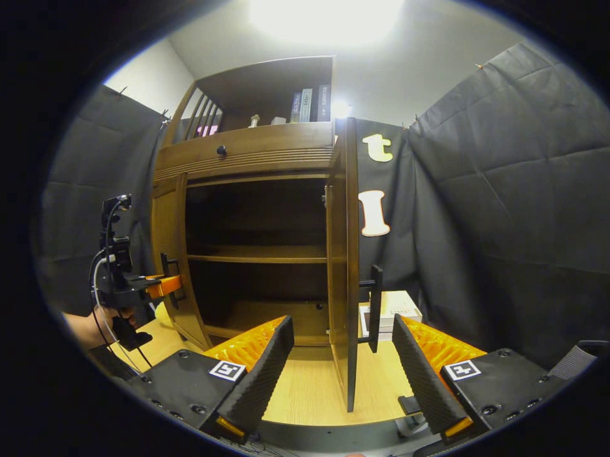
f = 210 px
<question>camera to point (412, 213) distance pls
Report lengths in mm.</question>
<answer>I'd estimate 1146 mm.</answer>
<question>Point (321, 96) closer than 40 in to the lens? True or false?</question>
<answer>true</answer>
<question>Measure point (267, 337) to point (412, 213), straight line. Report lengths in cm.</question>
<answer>~125.4 cm</answer>
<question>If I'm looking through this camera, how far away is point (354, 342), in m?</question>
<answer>Roughly 0.186 m.</answer>
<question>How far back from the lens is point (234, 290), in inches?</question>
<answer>Somewhere near 34.9 in.</answer>
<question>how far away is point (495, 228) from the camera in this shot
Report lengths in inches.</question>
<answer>It's roughly 20.2 in from the lens.</answer>
